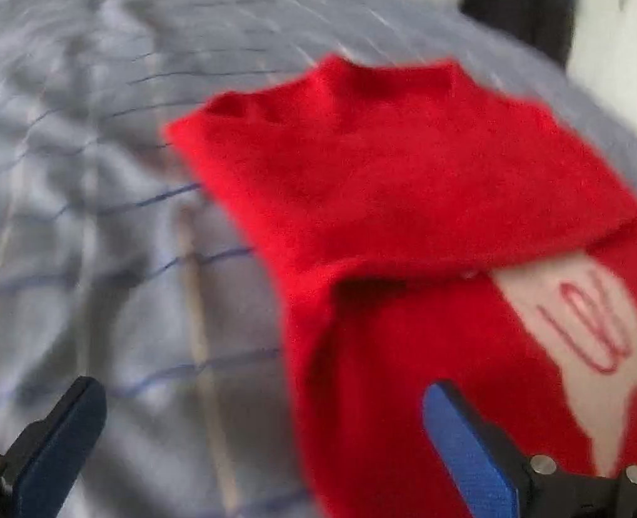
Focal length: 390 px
how far apart the surface at [75, 69] and the surface at [327, 354]
(a) 22.1 inches (b) 7.3 inches (c) 4.2 inches (d) 12.7 inches
d
Hey, which is nearer the camera, the surface at [235, 79] or the surface at [327, 354]?
(a) the surface at [327, 354] (b) the surface at [235, 79]
a
How far off is the surface at [255, 171] from whoever took this picture?
(a) 6.9 inches (b) 15.6 inches (c) 4.6 inches (d) 10.4 inches
a
